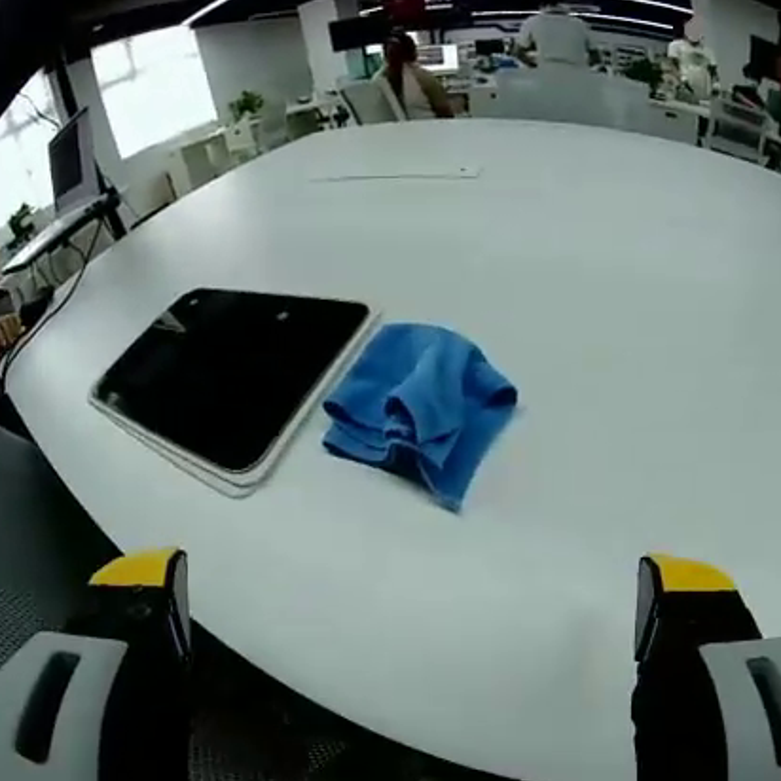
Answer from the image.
Input: Need depth of the blue cleaning cloth at column 417, row 412 from the camera. (Unit: cm) Answer in JSON.
Output: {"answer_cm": 17.3}
Input: How wide is the blue cleaning cloth at column 417, row 412 from the gripper's point of view (cm)? Answer in JSON.
Output: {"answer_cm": 8.7}
